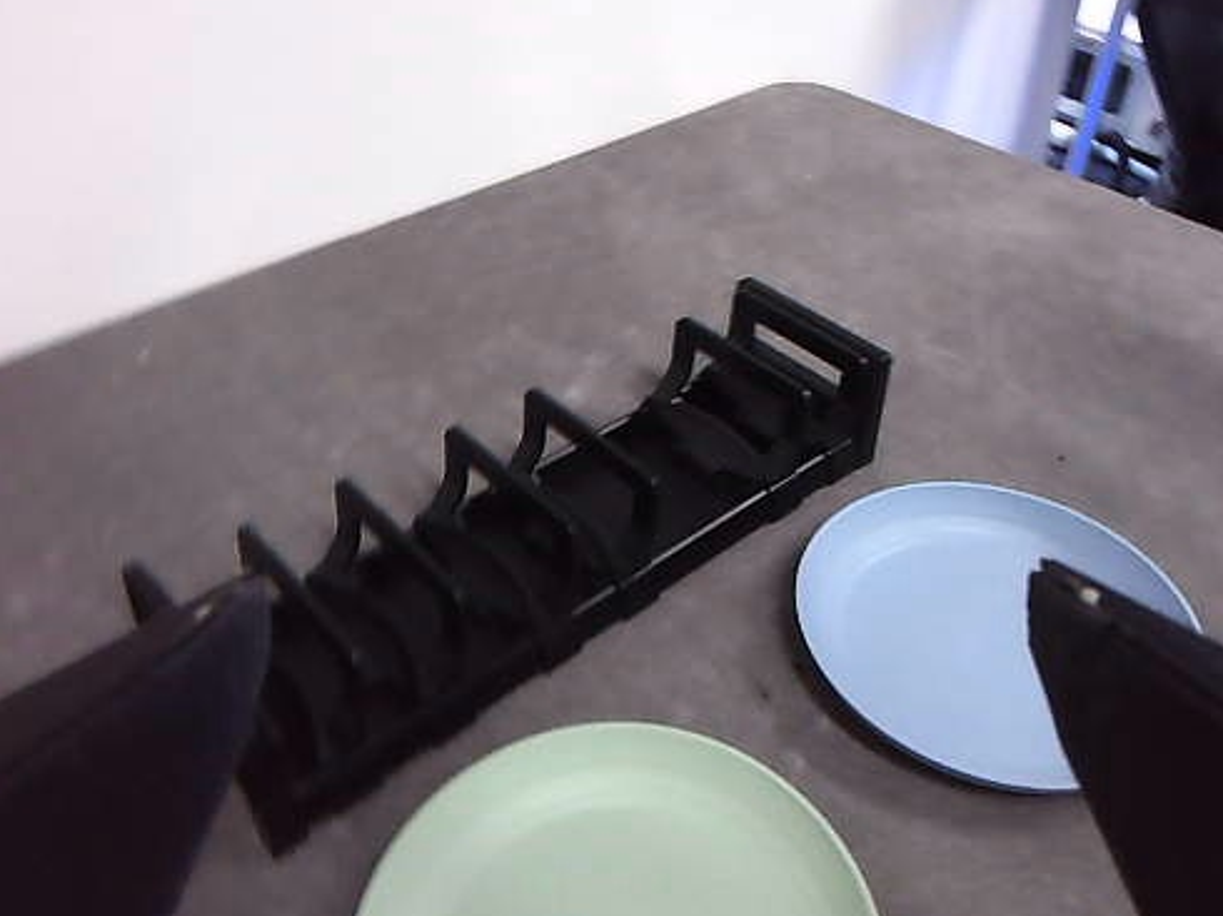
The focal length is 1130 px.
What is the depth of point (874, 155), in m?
1.050
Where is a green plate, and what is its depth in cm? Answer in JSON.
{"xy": [595, 847], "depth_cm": 47.9}
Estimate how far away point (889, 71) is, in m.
1.334
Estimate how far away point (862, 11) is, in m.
1.242
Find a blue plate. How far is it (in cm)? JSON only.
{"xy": [912, 575], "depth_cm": 61.5}
